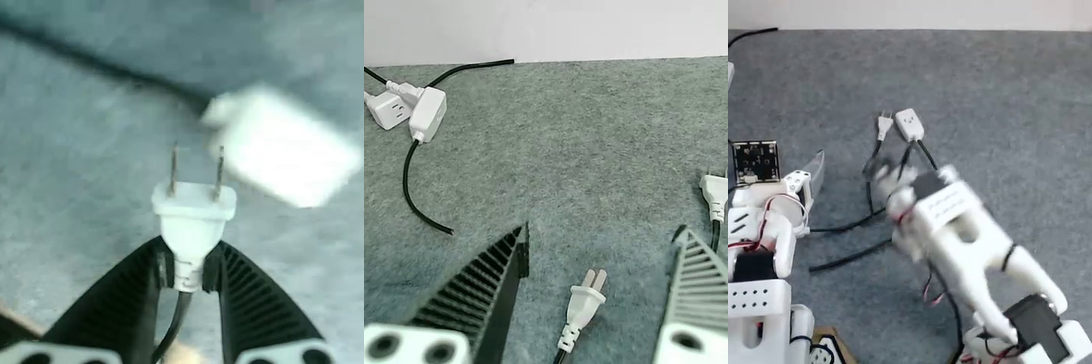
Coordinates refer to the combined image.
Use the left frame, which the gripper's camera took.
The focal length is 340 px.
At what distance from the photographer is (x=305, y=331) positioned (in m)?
0.081

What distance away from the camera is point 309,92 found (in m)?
0.124

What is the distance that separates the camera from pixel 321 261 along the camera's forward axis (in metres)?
0.164

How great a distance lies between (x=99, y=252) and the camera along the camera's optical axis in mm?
177

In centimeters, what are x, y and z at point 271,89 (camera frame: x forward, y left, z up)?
(12.6, -3.4, 3.5)

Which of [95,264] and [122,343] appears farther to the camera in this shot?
[95,264]

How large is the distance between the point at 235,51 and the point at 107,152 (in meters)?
0.066

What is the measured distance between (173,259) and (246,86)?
0.068 m

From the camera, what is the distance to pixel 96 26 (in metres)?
0.122

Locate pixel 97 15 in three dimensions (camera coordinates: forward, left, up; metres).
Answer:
(0.120, 0.029, 0.057)

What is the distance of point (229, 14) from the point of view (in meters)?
0.114

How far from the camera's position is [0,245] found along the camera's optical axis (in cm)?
18.1

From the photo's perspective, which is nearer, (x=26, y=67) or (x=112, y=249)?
(x=26, y=67)

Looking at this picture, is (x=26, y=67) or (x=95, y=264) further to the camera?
(x=95, y=264)

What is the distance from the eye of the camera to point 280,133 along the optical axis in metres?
0.115

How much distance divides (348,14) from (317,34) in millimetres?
11
